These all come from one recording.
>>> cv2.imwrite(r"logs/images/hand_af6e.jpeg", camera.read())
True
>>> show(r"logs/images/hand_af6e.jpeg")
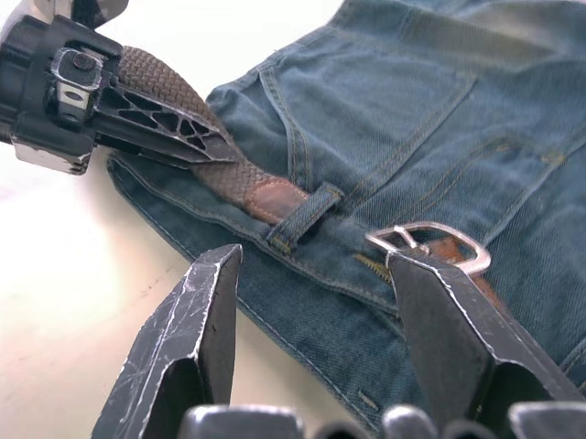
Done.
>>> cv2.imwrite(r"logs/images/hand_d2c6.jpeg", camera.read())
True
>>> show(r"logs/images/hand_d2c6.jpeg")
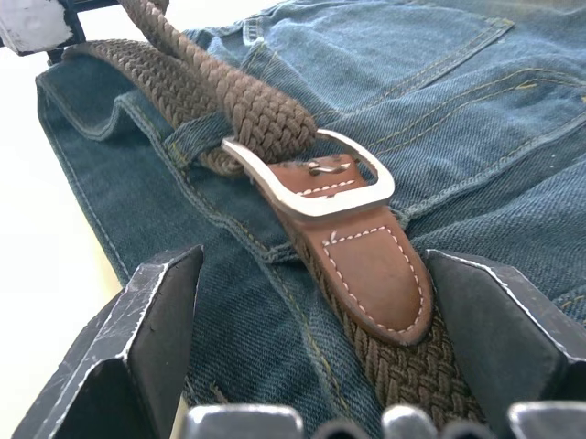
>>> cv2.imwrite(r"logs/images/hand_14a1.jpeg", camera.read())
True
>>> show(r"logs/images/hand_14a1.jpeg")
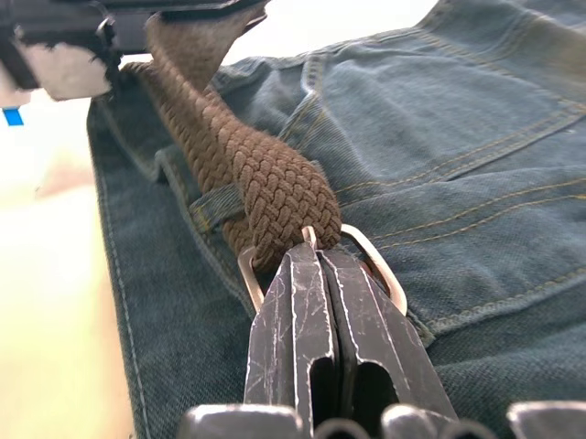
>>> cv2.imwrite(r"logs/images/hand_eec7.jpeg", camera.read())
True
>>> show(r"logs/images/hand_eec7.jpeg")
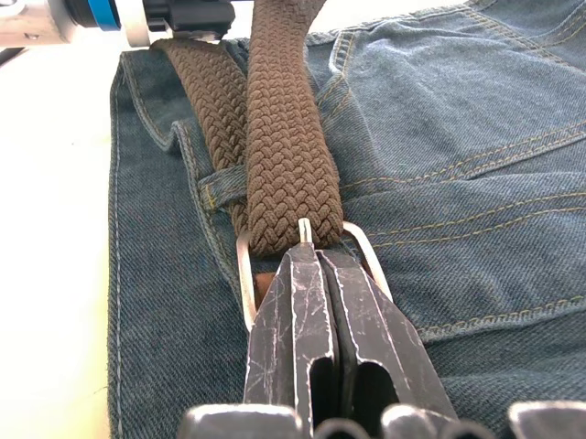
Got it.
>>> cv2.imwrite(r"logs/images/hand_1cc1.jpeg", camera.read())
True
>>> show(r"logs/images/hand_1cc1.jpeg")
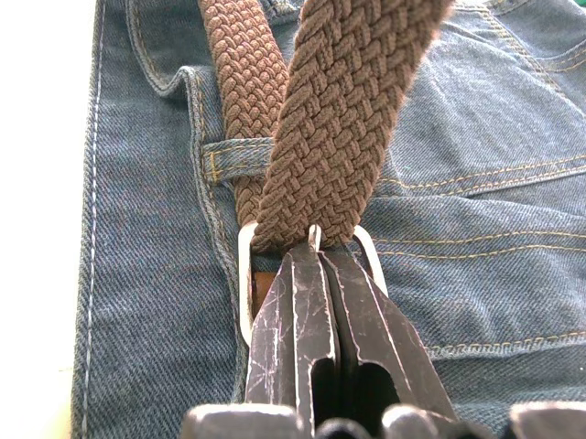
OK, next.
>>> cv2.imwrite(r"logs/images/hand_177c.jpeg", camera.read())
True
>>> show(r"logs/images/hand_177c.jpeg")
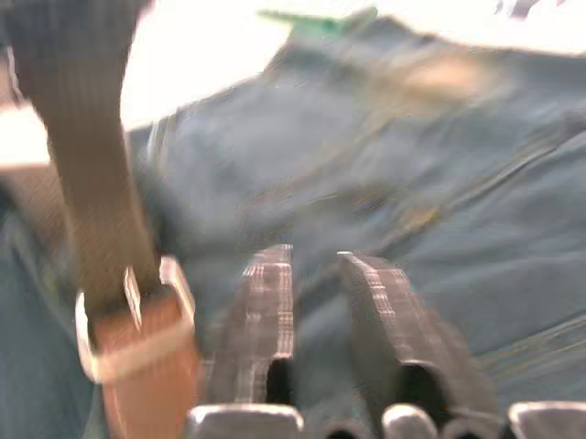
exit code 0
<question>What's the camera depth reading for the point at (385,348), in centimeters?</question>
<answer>~6.2 cm.</answer>
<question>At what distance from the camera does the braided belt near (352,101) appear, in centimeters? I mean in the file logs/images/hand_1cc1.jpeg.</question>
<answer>~7.4 cm.</answer>
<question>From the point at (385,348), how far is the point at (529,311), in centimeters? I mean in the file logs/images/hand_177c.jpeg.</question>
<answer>~12.4 cm.</answer>
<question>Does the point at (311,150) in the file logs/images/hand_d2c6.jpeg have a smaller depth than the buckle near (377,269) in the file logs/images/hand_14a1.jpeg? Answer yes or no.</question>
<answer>No.</answer>
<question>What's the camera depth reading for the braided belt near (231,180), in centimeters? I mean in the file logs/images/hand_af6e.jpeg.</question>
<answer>~18.5 cm.</answer>
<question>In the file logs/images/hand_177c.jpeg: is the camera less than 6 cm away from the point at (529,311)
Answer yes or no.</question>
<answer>No.</answer>
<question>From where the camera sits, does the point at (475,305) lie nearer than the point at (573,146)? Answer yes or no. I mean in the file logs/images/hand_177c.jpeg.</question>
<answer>Yes.</answer>
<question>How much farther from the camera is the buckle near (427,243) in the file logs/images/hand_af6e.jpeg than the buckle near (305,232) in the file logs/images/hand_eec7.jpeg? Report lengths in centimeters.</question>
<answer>6.5 cm.</answer>
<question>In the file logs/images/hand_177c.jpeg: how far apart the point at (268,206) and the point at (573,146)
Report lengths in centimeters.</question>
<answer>~19.1 cm.</answer>
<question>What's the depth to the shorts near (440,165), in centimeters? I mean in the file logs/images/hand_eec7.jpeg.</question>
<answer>~16.0 cm.</answer>
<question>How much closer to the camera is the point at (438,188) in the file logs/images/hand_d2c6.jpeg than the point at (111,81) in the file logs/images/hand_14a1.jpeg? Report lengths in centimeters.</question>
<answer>3.6 cm.</answer>
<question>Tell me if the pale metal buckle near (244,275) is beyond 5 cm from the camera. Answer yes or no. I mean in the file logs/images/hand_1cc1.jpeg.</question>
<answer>Yes.</answer>
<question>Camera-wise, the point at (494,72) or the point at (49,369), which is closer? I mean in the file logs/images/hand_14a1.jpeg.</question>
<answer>The point at (49,369).</answer>
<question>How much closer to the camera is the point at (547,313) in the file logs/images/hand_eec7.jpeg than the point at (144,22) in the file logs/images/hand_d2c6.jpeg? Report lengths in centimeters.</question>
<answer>3.3 cm.</answer>
